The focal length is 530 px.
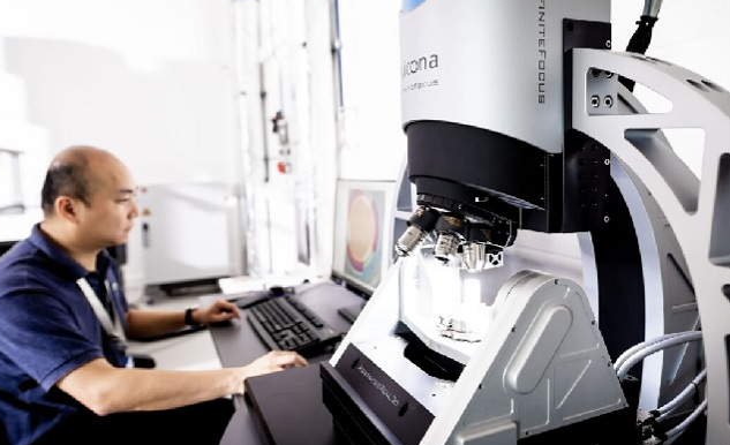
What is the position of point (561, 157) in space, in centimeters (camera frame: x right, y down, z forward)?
(20, -7, 53)

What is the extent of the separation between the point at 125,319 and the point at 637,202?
179 cm

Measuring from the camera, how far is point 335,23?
2.21 m

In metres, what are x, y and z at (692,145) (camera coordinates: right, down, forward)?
(0.50, -0.12, 0.80)

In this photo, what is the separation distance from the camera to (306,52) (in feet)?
7.82

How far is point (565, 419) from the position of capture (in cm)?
52

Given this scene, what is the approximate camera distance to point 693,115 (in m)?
0.44

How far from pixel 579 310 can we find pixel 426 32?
33 cm

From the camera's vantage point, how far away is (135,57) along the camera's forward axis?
4.70 metres

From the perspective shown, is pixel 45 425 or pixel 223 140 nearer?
pixel 45 425

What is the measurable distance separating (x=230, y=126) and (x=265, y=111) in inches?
38.6

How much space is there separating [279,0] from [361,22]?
1563mm

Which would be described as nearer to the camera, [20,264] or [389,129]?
[20,264]

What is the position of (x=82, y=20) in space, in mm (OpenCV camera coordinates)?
(-2403, -1721, 4535)

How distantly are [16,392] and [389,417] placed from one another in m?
1.15

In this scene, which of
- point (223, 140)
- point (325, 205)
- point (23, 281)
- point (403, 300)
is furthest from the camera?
point (223, 140)

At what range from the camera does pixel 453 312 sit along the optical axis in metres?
0.74

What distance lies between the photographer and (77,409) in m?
1.30

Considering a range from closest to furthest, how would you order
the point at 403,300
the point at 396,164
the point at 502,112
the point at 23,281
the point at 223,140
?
the point at 502,112 → the point at 403,300 → the point at 23,281 → the point at 396,164 → the point at 223,140

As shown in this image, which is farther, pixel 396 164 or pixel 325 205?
pixel 325 205

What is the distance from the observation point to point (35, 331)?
1203 mm

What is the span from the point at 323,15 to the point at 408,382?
2066 millimetres

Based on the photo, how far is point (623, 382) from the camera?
1.84ft
